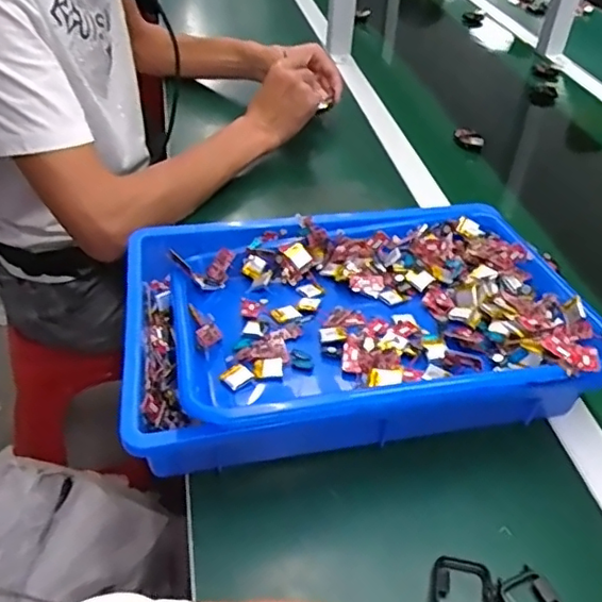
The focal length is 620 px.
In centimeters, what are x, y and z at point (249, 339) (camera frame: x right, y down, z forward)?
(-4.1, 3.1, 50.7)

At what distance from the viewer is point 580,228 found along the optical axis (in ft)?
4.908

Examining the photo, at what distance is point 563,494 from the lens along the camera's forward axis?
0.466 meters

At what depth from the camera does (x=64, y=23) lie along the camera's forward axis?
0.767 meters

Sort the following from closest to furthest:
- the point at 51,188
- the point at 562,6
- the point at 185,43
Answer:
the point at 51,188, the point at 185,43, the point at 562,6

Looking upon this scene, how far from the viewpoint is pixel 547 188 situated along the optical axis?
58.51 inches

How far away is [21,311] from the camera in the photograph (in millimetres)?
972

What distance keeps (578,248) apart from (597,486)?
118.4 centimetres

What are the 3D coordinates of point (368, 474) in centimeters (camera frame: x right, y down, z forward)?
(5.3, 13.6, 49.3)

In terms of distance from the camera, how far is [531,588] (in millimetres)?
414

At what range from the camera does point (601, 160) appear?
1.411 metres

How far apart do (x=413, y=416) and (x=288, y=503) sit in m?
0.120

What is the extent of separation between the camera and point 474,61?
1.510 m

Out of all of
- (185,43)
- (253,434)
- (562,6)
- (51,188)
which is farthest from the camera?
(562,6)

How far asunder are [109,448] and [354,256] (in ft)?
2.918

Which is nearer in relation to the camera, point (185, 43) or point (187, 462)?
point (187, 462)

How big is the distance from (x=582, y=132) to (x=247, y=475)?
1229mm

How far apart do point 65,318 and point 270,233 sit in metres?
0.480

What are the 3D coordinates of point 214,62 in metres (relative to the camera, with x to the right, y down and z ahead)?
(-0.149, -0.411, 1.065)

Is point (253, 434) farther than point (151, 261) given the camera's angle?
No

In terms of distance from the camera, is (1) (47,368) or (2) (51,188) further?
(1) (47,368)

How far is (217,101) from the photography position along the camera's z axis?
1.153m

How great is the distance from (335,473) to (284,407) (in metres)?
0.100
